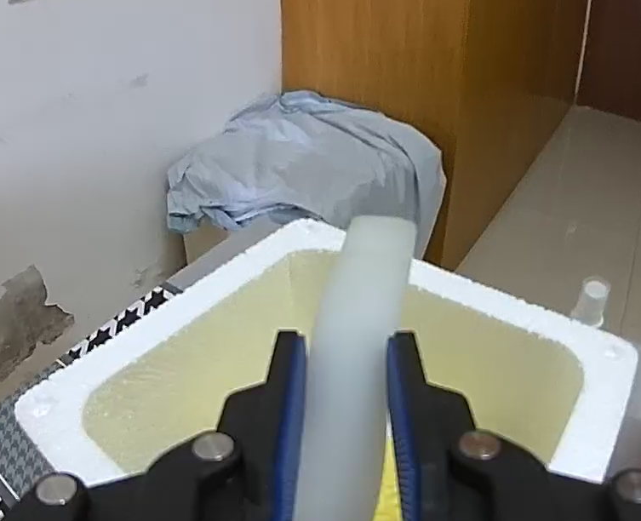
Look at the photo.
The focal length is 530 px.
The range from the camera to the spot at (182, 516) is 0.07 m.
Of the two, the spot at (340, 472) and the spot at (613, 4), the one nearest the camera is the spot at (340, 472).
The distance from the camera to the spot at (190, 428) is 0.23 m.
Of the spot at (575, 20) and the spot at (173, 197), the one farther from the camera is the spot at (575, 20).
